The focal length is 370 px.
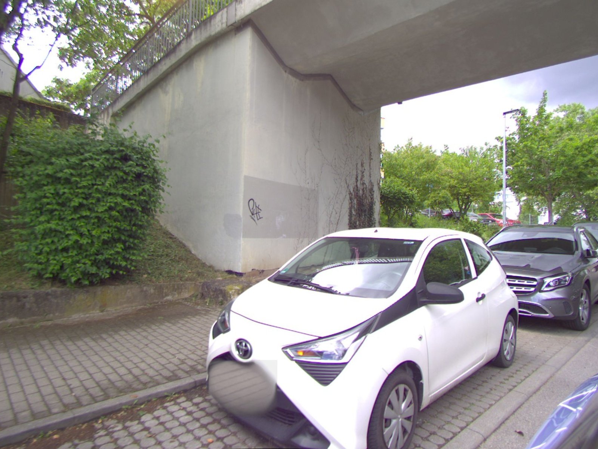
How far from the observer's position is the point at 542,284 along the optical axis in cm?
543

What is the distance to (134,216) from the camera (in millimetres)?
5635

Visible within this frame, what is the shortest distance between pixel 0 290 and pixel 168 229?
4.18 meters

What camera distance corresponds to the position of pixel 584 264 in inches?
225

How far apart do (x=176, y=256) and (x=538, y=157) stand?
2876 cm

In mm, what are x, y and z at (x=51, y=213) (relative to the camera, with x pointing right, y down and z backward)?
(-3603, -147, -5166)

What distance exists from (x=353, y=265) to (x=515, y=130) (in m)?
28.1

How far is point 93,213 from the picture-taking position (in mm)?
5250

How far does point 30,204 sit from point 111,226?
117cm

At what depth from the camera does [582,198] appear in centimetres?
5633

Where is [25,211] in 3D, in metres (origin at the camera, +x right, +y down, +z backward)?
(-4.02, -0.18, -5.18)

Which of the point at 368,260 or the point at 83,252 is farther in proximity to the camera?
the point at 83,252

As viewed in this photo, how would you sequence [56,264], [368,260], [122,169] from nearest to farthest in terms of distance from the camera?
[368,260] < [56,264] < [122,169]

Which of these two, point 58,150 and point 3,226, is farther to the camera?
point 3,226

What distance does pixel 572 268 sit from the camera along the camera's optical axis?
5468 millimetres

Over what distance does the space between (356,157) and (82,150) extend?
7033 millimetres

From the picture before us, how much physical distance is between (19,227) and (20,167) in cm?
83

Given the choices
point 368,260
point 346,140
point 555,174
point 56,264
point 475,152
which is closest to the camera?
point 368,260

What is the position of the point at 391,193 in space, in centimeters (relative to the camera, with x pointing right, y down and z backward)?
(321, -105, -1324)

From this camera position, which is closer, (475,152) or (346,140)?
(346,140)

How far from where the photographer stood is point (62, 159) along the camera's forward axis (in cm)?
498

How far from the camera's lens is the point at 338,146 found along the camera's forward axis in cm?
973

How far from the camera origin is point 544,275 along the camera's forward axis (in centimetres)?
549
